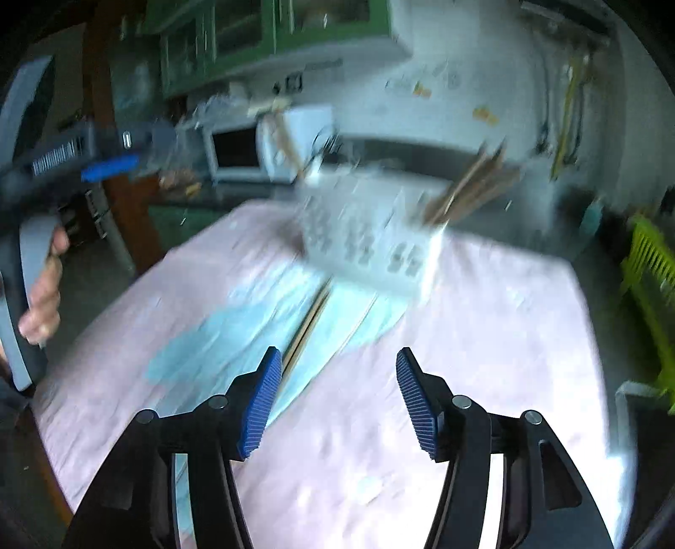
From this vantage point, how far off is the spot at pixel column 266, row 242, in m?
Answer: Roughly 0.477 m from the viewpoint.
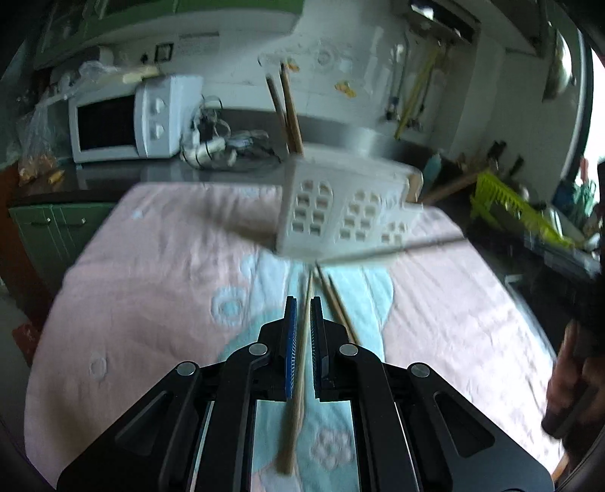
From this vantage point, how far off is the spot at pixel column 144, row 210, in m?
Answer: Roughly 0.342 m from the viewpoint.
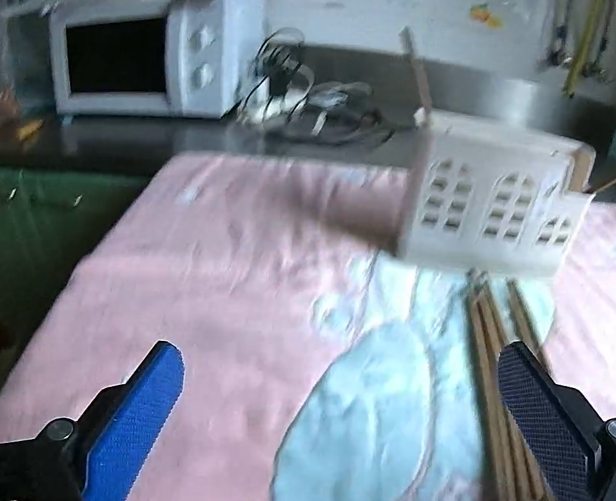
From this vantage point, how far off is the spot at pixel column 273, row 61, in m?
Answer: Roughly 0.772 m from the viewpoint.
